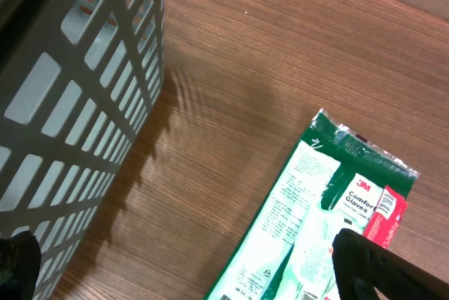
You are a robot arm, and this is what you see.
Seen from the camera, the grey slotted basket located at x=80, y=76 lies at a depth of 146 mm.
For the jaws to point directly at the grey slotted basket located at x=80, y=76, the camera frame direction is up.
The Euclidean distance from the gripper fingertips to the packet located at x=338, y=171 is 281 mm.
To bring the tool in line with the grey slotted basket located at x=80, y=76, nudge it left.
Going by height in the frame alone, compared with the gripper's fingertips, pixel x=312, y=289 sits lower.
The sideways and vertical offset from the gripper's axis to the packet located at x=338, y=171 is 172 mm to the right and 89 mm down.
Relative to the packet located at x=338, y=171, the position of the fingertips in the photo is lower.
